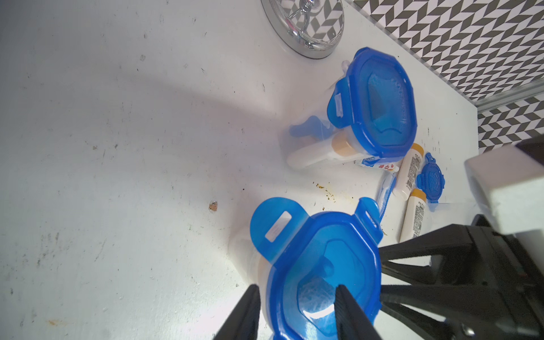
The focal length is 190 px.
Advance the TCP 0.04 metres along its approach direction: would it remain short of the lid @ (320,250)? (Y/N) N
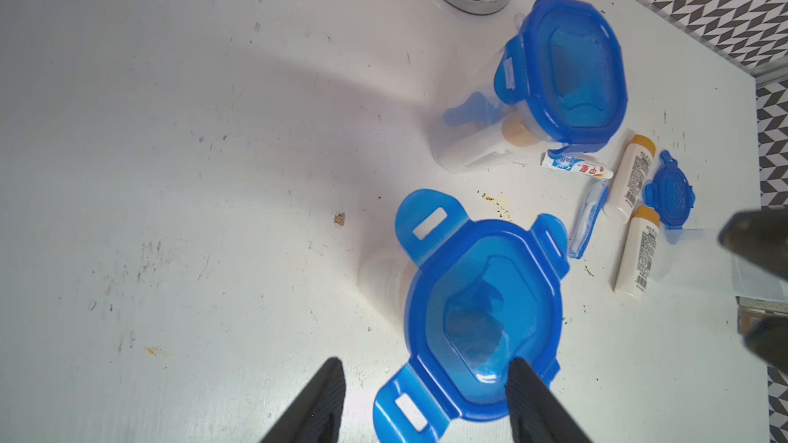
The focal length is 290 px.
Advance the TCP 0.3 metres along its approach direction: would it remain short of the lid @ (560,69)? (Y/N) N
